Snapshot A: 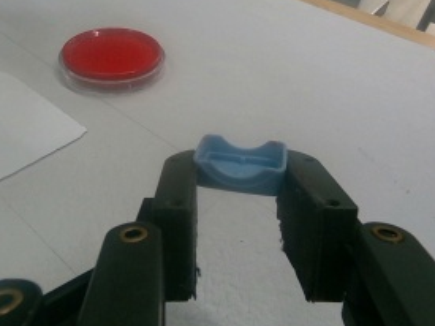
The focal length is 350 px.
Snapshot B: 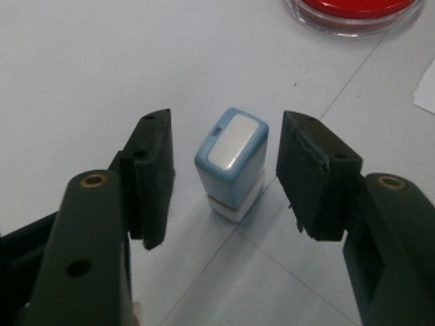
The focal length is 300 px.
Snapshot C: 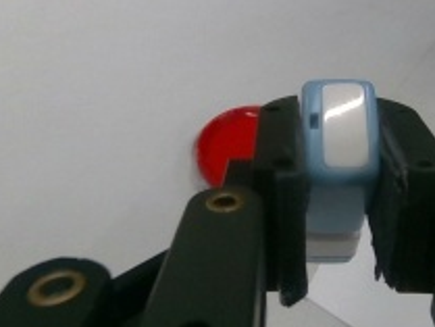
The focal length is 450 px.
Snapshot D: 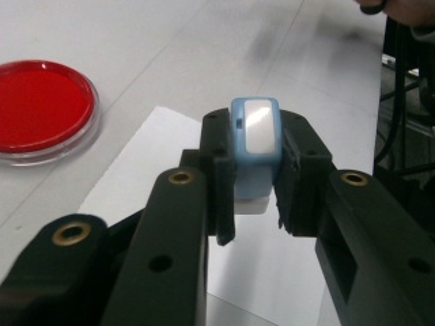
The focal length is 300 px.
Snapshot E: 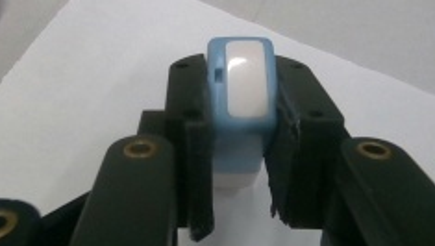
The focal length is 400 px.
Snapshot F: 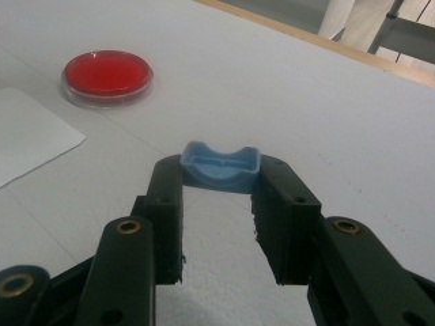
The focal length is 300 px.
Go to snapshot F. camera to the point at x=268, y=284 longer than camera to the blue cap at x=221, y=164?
yes
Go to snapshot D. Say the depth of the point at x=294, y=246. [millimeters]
181 mm
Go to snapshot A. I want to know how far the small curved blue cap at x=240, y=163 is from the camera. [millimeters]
85 mm
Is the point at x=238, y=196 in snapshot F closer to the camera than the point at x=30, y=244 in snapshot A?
no
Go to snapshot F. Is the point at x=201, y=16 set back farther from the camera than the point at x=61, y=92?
yes
